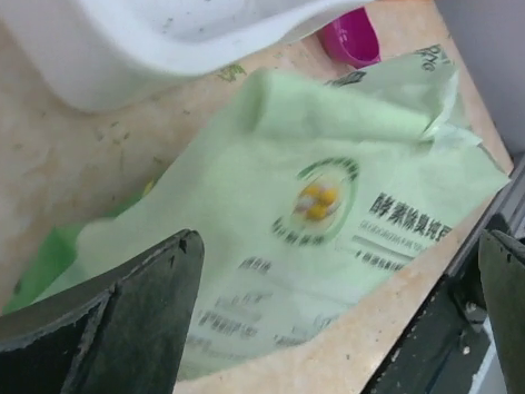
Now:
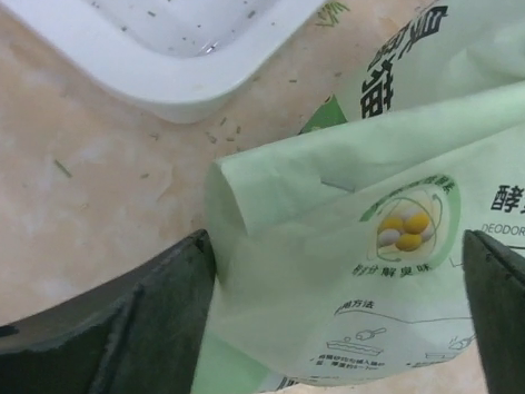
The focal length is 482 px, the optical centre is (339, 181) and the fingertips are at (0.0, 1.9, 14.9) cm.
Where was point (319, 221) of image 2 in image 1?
[284, 153]
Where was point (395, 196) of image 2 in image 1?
[323, 166]
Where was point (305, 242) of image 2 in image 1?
[266, 169]
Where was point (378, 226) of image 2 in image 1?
[302, 190]
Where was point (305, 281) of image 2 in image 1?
[242, 213]
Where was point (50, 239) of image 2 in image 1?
out of view
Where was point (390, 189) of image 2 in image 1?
[327, 155]
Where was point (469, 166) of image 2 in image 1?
[372, 163]
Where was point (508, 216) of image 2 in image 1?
[380, 219]
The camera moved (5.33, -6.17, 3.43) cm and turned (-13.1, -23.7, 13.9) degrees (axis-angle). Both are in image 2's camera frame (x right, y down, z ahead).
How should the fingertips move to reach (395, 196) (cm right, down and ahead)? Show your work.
Match in image 1: (323, 166)
Lens distortion: small
With the camera's turn undone = (323, 166) rotated by (13.1, 23.7, -13.9) degrees = (515, 25)
Shift in y = 25 - 196 = -171 px
Pixels from centre = 25 - 181 = -156 px
Depth = (focal length * move down - pixels from centre * move ahead) / shift = (482 * (-6.17) - (-156) * 3.43) / (-171) = (-2973.94 - (-535.08)) / (-171) = -2438.86 / (-171) = 14.3 cm
Right of the camera = (x - centre x) * depth / focal length = (395 - 339) * 14.3 / 482 = 1.7 cm
Down from the camera = (y - centre y) * depth / focal length = (196 - 181) * 14.3 / 482 = 0.4 cm
Offset = (right, down, depth) - fingertips = (1.7, 0.4, 14.3) - (0.0, 1.9, 14.9) = (1.7, -1.5, -0.6) cm
Between the fingers? maybe
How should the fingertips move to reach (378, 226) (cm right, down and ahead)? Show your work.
Match in image 1: (302, 190)
Lens distortion: small
With the camera's turn undone = (302, 190) rotated by (13.1, 23.7, -13.9) degrees = (497, 59)
Shift in y = 59 - 226 = -167 px
Pixels from centre = 59 - 181 = -122 px
Depth = (focal length * move down - pixels from centre * move ahead) / shift = (482 * (-6.17) - (-122) * 3.43) / (-167) = (-2973.94 - (-418.46)) / (-167) = -2555.48 / (-167) = 15.3 cm
Right of the camera = (x - centre x) * depth / focal length = (378 - 339) * 15.3 / 482 = 1.2 cm
Down from the camera = (y - centre y) * depth / focal length = (226 - 181) * 15.3 / 482 = 1.4 cm
Offset = (right, down, depth) - fingertips = (1.2, 1.4, 15.3) - (0.0, 1.9, 14.9) = (1.2, -0.5, 0.4) cm
Between the fingers? maybe
